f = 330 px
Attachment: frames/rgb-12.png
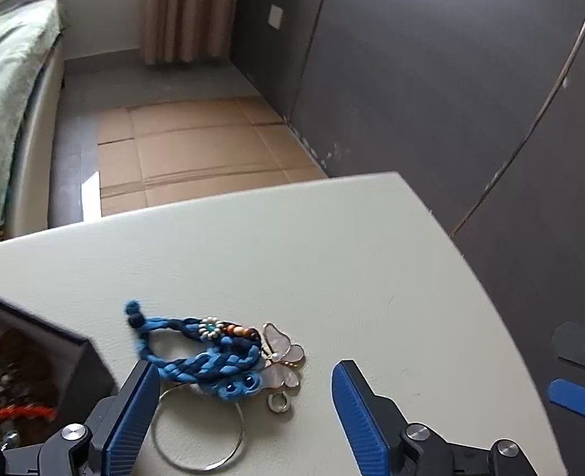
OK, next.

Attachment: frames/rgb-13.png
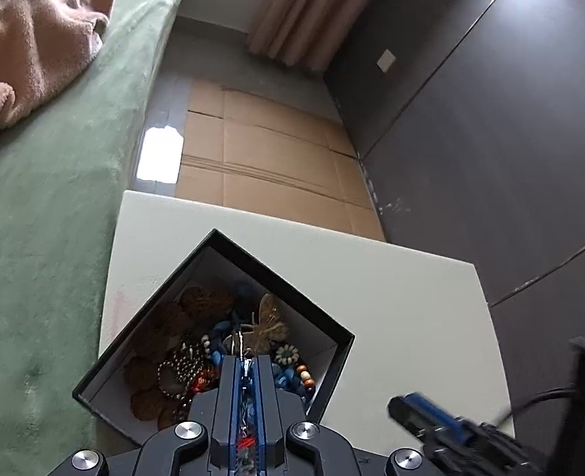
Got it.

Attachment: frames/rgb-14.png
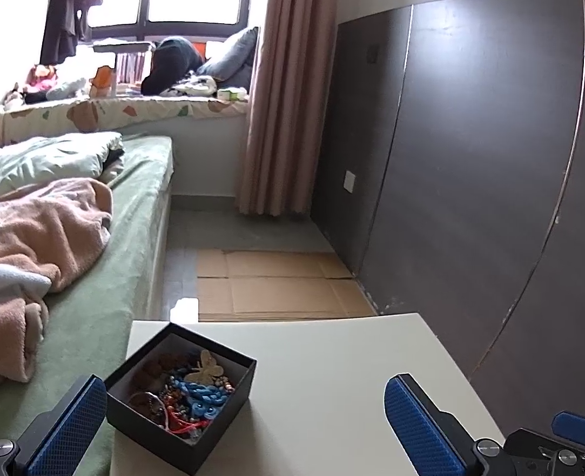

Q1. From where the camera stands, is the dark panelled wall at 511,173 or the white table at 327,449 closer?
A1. The white table

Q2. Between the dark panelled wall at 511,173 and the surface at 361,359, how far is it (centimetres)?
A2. 63.0 cm

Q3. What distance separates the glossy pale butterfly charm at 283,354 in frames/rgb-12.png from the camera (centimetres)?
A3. 18.6 cm

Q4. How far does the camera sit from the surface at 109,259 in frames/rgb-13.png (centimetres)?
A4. 20.4 cm

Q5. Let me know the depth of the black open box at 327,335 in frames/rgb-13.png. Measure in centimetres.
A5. 19.0 cm

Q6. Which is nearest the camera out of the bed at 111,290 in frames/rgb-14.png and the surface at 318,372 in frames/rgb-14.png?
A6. The surface at 318,372 in frames/rgb-14.png

